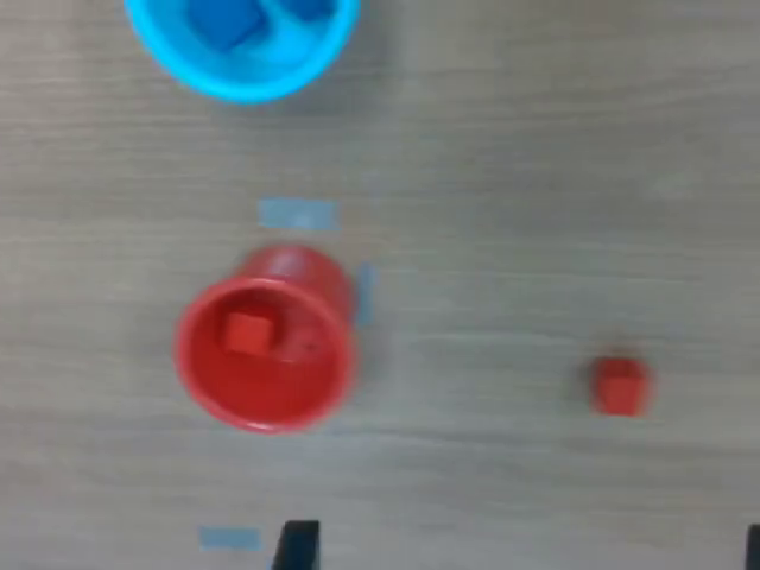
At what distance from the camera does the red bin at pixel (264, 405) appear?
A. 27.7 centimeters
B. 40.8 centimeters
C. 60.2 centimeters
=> B
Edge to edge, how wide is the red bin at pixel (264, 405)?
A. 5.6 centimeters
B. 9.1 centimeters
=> B
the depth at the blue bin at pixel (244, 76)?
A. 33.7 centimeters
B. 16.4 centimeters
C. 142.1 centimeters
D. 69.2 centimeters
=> A
